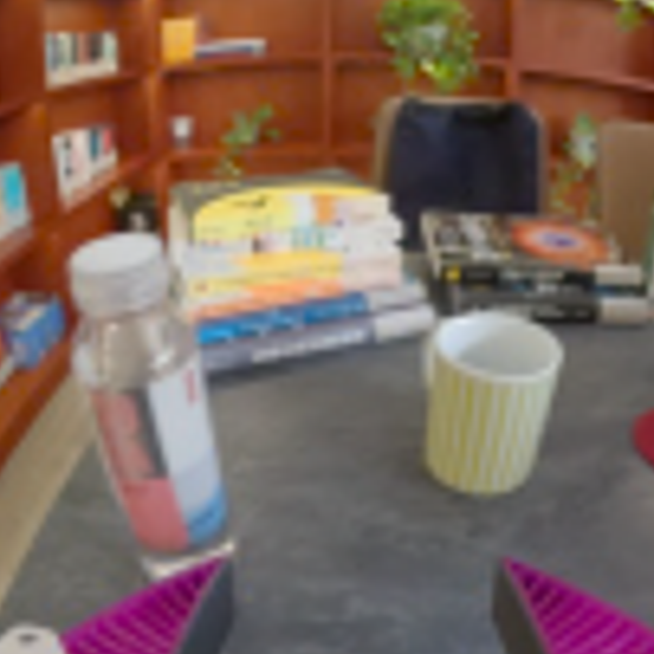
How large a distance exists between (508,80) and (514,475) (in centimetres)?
228.8

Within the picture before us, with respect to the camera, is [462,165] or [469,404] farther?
[462,165]

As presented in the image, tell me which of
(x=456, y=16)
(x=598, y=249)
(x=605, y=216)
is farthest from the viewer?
(x=456, y=16)

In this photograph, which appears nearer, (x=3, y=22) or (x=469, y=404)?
(x=469, y=404)

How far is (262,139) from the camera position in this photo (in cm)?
263.7

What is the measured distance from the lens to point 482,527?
0.324 meters

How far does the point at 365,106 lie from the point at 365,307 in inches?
87.60

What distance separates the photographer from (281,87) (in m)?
2.516

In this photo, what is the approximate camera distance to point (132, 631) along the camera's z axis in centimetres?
10.2

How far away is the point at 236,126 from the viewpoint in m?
2.516

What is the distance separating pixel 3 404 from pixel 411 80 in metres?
2.004

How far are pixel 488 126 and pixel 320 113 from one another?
63.73 inches

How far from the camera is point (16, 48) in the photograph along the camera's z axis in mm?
1492

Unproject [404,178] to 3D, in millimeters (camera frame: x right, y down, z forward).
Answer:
(161, -314, 1156)

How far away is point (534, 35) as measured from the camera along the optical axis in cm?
221.1

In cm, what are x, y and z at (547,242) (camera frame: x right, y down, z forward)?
(25.4, -9.9, 61.9)

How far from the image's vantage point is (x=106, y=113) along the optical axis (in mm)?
2444

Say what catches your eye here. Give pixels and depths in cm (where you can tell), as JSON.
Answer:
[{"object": "cup", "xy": [488, 404], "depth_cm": 31.5}, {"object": "desk", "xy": [605, 560], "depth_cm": 29.1}, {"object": "clear bottle", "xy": [152, 385]}]
